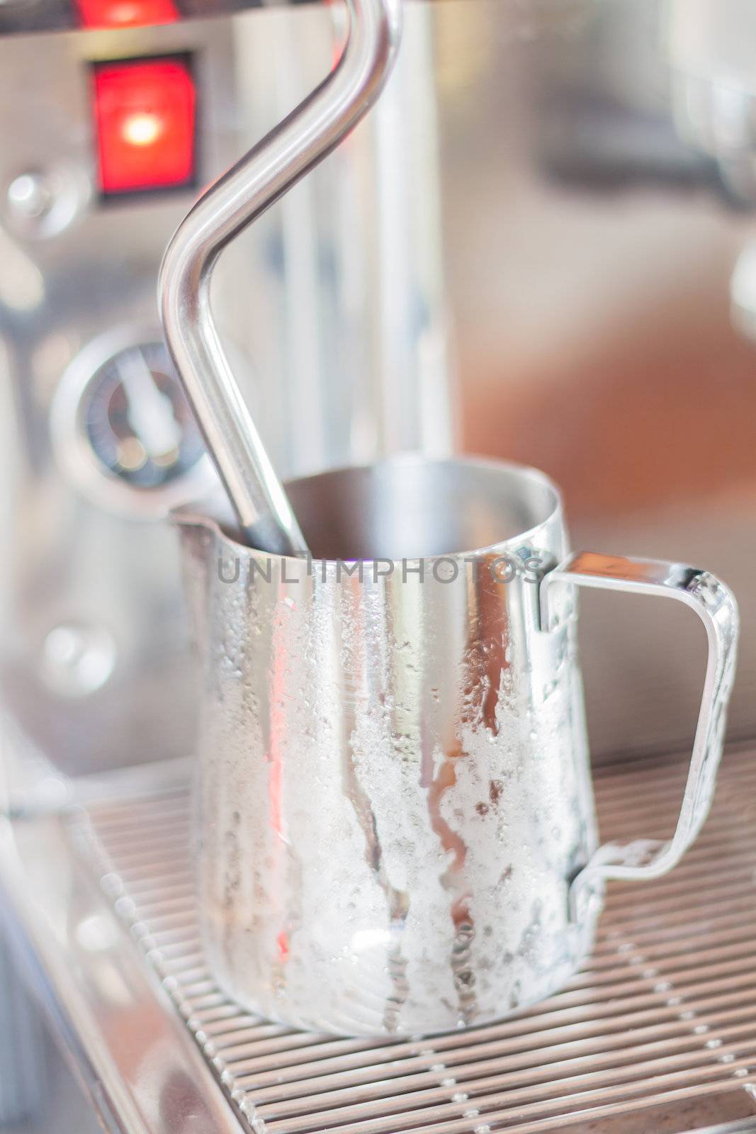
[INFO] additional distance the spot at (398, 195) beyond the stainless steel milk pitcher at (414, 748): 9 cm
[INFO] the gauge needle at (149, 407) distance from viewpoint: 53 cm
[INFO] depth to the milk pitcher handle at (711, 701): 43 cm
[INFO] the red illuminated switch at (145, 124) ↔ the gauge needle at (149, 407) distance: 7 cm
[INFO] distance camera to the red illuminated switch at (145, 124): 51 cm
